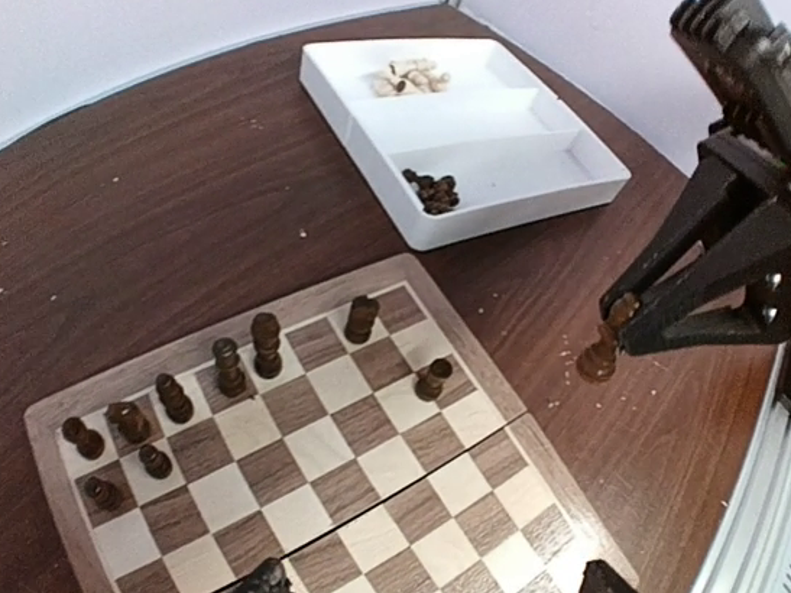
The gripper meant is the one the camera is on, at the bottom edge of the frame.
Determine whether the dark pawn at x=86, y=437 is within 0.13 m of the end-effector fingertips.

No

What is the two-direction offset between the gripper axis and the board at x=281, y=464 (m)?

Left 0.086 m, down 0.083 m

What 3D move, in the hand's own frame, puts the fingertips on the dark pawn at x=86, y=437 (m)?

Left 0.182 m, down 0.046 m, forward 0.101 m

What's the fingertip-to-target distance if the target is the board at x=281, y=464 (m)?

0.182 m

